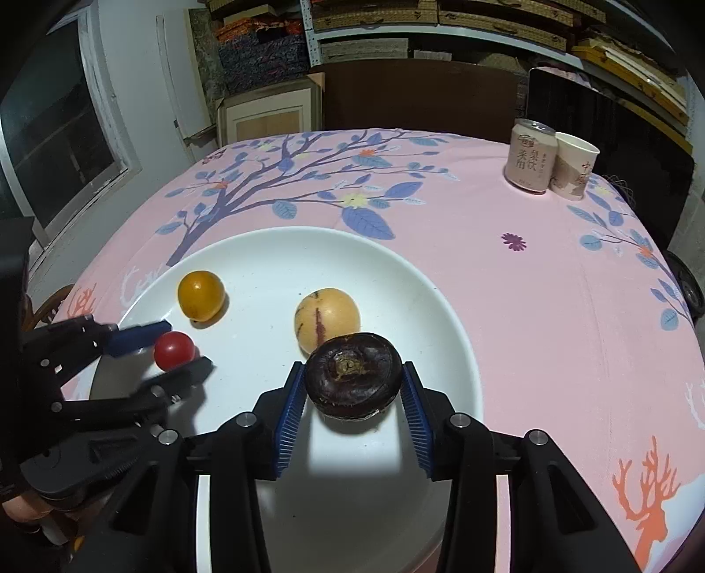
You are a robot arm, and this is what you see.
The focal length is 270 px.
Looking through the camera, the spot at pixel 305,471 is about 5 inches away.
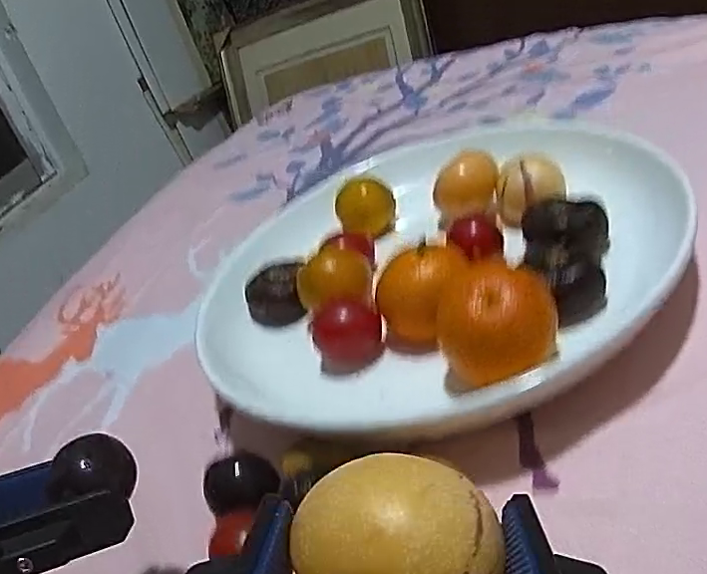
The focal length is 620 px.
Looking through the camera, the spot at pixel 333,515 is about 4 inches away.
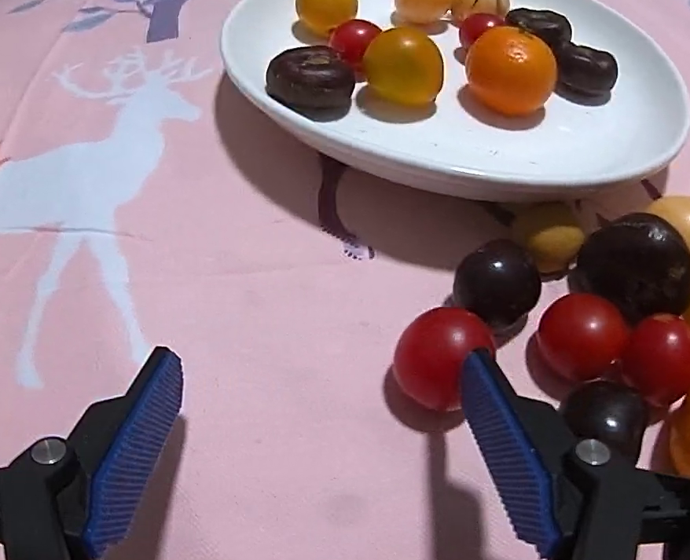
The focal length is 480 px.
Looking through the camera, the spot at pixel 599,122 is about 9 inches away.
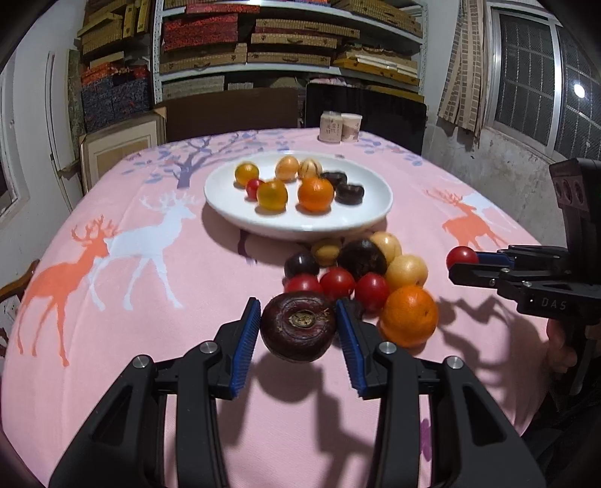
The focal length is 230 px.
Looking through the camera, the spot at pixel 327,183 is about 11 inches away.
